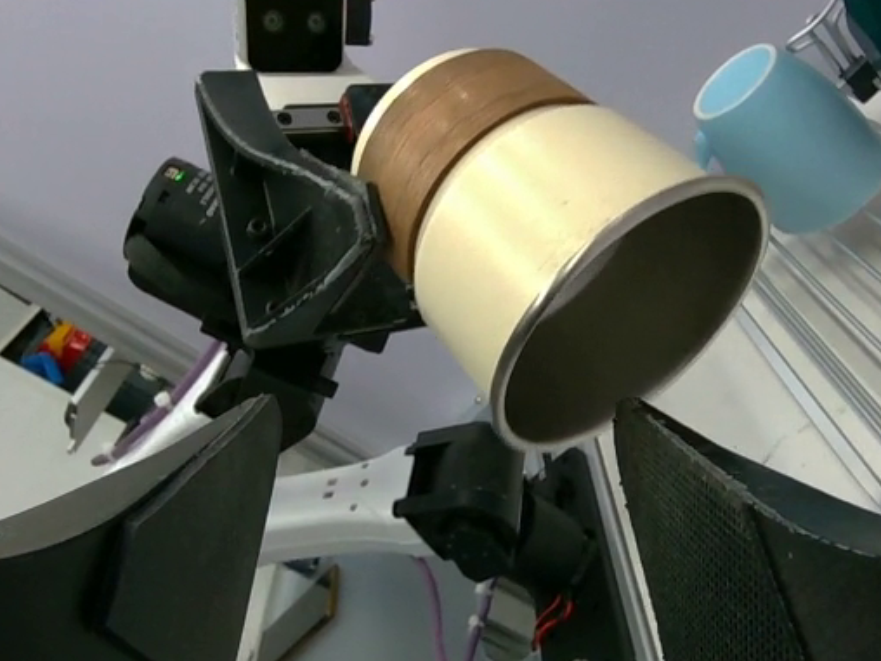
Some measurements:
[request] If you pan a magnifier upward starting at the photo's bottom edge, which of the mug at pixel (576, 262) or the light blue cup does it pass over first?
[reply] the mug
[request] If a vertical line is drawn on the image halfway between the mug and the light blue cup, is the light blue cup to its left or right?
[reply] right
[request] Pulling the mug to centre it in the picture: is the leading edge its left or right side?
[reply] left
[request] If a right-to-left scan line sweeps across the photo, does it pass the gripper before or after the light blue cup?
[reply] after
[request] If each object's y is its pixel distance from the top edge of the image, which is farther from zero, the mug or the light blue cup?
[reply] the mug
[request] Suppose the light blue cup and the mug traded spots. Would the light blue cup then be nearer the camera than the mug?
[reply] yes
